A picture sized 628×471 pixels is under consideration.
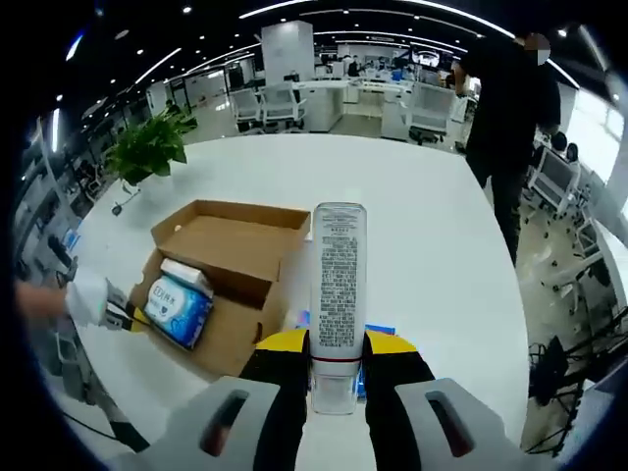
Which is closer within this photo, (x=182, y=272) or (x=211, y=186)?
(x=182, y=272)

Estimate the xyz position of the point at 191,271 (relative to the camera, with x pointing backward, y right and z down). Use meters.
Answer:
(-0.307, -0.244, 0.056)

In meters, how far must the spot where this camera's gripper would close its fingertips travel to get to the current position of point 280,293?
0.18

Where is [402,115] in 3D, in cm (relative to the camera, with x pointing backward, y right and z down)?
(-190.7, 82.1, -139.2)

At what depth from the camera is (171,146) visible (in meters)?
0.50

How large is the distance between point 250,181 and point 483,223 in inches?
28.07

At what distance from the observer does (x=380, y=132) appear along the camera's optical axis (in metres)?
2.76

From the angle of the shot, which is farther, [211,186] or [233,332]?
[211,186]

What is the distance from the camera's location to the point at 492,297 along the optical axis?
0.32m

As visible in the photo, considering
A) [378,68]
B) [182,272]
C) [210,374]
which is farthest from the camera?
[378,68]

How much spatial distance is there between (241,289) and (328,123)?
10.120 ft

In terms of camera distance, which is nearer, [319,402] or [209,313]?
[319,402]

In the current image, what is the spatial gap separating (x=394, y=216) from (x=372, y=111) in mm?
3996

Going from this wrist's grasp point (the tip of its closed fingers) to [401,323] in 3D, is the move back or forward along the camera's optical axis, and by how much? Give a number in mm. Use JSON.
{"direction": "forward", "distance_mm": 183}

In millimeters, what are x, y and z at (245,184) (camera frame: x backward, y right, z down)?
(-600, -263, -173)

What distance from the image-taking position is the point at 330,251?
3.95 inches

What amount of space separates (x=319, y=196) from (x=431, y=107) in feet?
6.41

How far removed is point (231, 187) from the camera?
0.60 meters

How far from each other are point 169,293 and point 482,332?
57.3cm

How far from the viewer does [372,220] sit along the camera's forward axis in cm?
47.3

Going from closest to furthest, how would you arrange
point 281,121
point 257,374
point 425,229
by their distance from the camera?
point 257,374
point 425,229
point 281,121

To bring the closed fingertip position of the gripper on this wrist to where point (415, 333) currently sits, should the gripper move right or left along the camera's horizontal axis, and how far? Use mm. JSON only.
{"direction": "right", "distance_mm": 132}

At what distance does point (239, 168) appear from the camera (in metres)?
0.69

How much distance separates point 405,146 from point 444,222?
46.1 cm

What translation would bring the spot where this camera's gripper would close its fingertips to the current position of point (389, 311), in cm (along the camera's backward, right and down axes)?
(-19.9, 9.0, 6.6)

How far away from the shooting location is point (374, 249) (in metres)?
0.42

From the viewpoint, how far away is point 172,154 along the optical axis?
52.5 cm
